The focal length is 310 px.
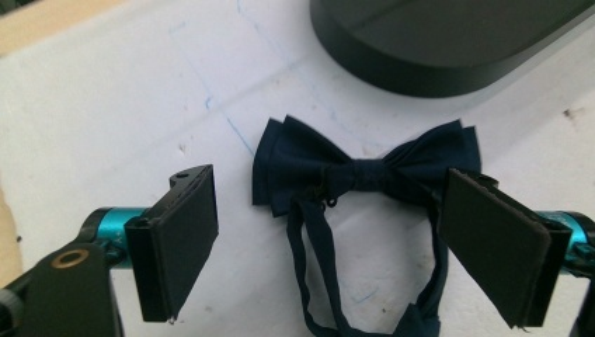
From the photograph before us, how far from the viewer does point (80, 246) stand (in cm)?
6.1

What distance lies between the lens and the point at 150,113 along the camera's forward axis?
19.1 cm

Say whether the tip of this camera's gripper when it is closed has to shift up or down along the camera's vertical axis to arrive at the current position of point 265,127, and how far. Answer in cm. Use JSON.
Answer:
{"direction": "up", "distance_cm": 3.0}

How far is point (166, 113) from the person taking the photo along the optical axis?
7.52 inches

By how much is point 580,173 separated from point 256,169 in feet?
0.59

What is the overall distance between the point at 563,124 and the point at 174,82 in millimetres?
241

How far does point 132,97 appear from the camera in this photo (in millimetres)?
196

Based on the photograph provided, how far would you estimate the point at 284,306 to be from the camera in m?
0.15

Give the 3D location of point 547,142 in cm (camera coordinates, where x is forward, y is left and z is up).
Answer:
(17.6, -14.6, 1.5)

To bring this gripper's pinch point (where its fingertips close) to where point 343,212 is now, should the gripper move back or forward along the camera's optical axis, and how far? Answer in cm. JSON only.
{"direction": "forward", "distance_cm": 5.2}

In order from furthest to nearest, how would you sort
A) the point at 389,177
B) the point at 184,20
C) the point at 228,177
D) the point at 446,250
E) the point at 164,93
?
the point at 184,20 > the point at 164,93 > the point at 228,177 > the point at 389,177 > the point at 446,250

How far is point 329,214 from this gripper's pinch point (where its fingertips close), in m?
0.06

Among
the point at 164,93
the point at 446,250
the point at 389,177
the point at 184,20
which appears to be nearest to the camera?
the point at 446,250

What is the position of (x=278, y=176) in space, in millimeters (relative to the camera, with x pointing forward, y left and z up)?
(161, 10, -4)

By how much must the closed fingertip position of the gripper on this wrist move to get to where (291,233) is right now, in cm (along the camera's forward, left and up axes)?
(4.0, 1.3, -2.5)

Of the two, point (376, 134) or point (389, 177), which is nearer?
point (389, 177)

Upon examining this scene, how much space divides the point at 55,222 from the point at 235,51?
0.15m

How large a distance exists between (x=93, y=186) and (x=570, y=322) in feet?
0.84

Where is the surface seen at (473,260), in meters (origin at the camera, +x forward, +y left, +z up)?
(0.085, -0.050, -0.026)

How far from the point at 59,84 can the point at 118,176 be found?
8.5 centimetres

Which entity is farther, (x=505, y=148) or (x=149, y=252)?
(x=505, y=148)

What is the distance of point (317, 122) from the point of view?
185 mm

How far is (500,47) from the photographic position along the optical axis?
174mm

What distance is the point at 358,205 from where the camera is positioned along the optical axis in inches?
6.54

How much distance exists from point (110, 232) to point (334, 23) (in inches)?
6.20

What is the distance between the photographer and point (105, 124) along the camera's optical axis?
0.19m

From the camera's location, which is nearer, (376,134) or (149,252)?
(149,252)
